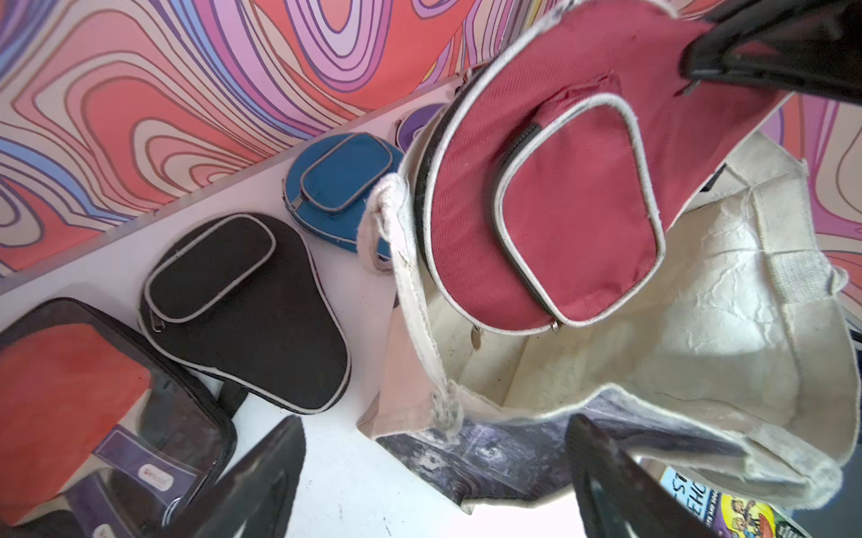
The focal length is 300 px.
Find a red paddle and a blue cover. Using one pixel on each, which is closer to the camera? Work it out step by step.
Red paddle: pixel (103, 383), depth: about 31.8 cm
Blue cover: pixel (333, 174), depth: about 45.7 cm
Depths: 31.8 < 45.7
Closer to the camera: red paddle
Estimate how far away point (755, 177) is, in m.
0.24
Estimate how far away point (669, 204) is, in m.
0.17
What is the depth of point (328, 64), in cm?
49.9
